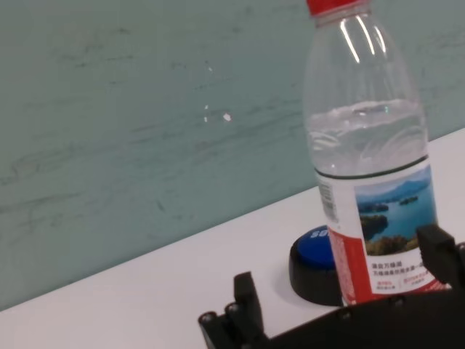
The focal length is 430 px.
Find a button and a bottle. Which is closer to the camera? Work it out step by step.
Button: at (314, 258), depth ≈ 34.0 cm
Bottle: at (370, 156), depth ≈ 22.2 cm
Compare the depths: 22.2 < 34.0
Closer to the camera: bottle
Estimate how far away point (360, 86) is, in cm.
22.2
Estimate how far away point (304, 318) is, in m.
0.332
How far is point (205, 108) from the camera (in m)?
0.504
